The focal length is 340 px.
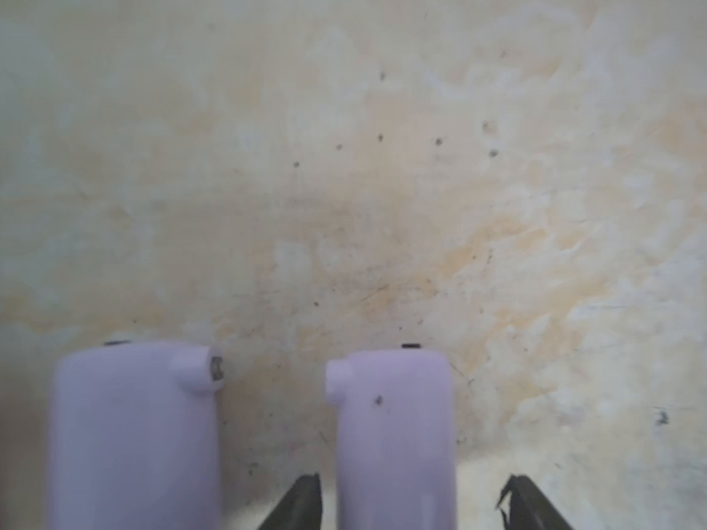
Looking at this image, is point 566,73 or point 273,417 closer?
point 273,417

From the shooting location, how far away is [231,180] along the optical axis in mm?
129

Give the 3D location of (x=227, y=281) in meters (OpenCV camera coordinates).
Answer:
(-0.041, 0.006, 0.123)

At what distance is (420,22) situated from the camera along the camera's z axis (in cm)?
14.0

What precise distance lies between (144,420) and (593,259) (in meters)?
0.161

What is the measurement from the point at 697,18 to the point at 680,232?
96mm

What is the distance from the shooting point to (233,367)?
0.119m

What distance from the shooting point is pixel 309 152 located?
0.131 metres

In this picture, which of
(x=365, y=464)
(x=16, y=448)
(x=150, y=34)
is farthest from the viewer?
(x=150, y=34)

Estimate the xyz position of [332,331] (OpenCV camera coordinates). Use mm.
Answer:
(-6, 23, 120)

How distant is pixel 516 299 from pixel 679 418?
0.083 meters

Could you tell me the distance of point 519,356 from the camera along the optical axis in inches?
4.68

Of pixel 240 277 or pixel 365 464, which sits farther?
pixel 240 277

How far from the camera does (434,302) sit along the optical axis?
0.401ft

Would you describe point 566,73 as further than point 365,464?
Yes

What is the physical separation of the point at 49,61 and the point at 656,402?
0.249 metres

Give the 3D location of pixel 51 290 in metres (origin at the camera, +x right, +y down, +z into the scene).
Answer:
(-0.093, 0.009, 0.122)

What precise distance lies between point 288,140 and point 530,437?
0.136 meters

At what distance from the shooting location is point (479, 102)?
0.135 m

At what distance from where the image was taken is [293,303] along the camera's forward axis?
0.122 m

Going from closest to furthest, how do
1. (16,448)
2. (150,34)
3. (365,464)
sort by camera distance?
(365,464) < (16,448) < (150,34)

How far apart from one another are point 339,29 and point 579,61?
101 mm

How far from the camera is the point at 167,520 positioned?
93 mm
